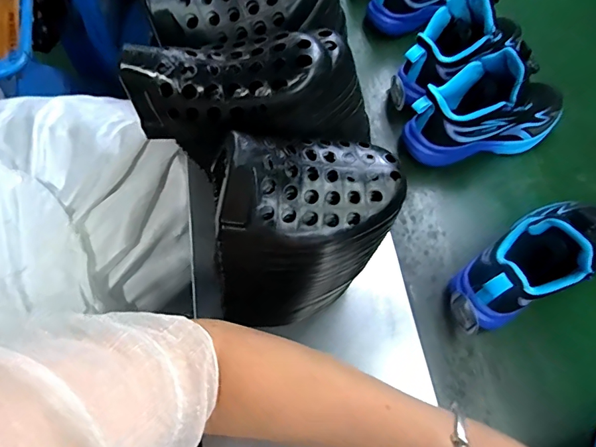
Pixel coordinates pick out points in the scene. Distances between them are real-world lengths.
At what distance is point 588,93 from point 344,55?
1.845 ft

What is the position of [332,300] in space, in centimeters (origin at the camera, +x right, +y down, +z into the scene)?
(3.9, 8.8, 49.9)

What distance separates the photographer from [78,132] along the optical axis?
64.5cm

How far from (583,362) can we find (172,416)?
1.693 ft

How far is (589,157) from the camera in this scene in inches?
24.72

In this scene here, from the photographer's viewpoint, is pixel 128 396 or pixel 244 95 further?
pixel 244 95

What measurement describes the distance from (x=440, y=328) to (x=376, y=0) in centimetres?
50.7

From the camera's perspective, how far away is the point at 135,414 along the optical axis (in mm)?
206

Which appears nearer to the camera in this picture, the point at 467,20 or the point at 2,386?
the point at 2,386

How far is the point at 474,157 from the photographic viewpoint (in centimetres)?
63.2

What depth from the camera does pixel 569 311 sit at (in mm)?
569

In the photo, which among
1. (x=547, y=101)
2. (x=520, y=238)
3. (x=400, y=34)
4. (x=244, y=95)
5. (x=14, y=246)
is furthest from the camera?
(x=400, y=34)

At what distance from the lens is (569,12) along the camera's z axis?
0.782 m

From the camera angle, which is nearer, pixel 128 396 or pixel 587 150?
pixel 128 396

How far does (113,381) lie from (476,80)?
56.0cm

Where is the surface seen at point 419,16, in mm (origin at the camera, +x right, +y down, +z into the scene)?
(194, -329, 700)

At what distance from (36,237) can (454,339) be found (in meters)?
0.518

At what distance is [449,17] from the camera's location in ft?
2.019

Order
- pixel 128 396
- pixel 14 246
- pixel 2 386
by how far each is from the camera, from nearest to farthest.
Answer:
pixel 2 386 → pixel 128 396 → pixel 14 246

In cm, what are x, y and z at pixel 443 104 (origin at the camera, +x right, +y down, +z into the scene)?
(17.2, -14.1, 52.3)

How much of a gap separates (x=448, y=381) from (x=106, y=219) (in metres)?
0.463

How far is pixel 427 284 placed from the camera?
536 mm

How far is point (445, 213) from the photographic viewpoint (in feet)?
1.911
